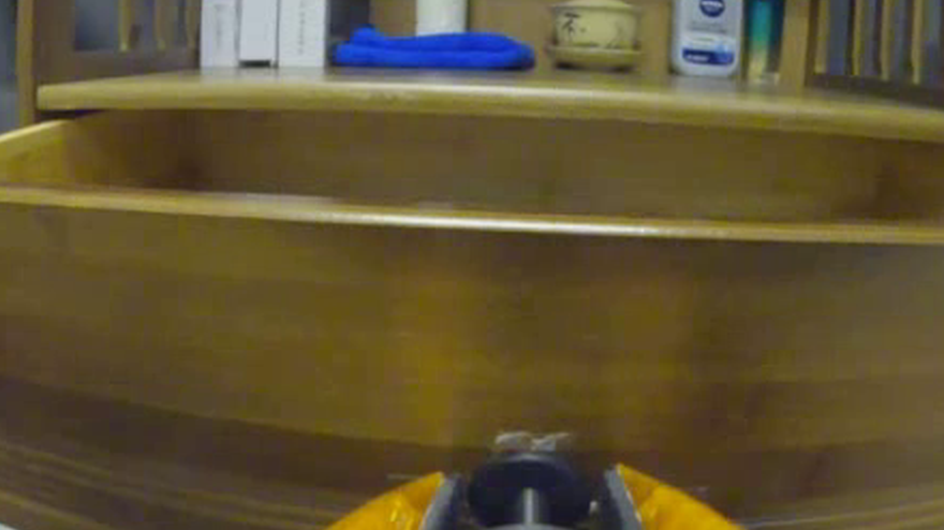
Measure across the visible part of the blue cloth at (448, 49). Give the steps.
Physical span ≈ 14.2 cm
Opposite edges: (340, 46), (533, 53)
Apparent span = √((533 − 340)² + (53 − 46)²) = 193 px
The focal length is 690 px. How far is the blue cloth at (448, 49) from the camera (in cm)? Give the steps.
Depth = focal length × physical span ÷ apparent span = 690 × 14.2 ÷ 193 = 50.8 cm
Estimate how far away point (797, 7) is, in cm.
61.2
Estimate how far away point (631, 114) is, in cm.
29.3
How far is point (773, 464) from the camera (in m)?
0.15
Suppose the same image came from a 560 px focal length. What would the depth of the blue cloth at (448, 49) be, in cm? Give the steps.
Depth = focal length × physical span ÷ apparent span = 560 × 14.2 ÷ 193 = 41.2 cm
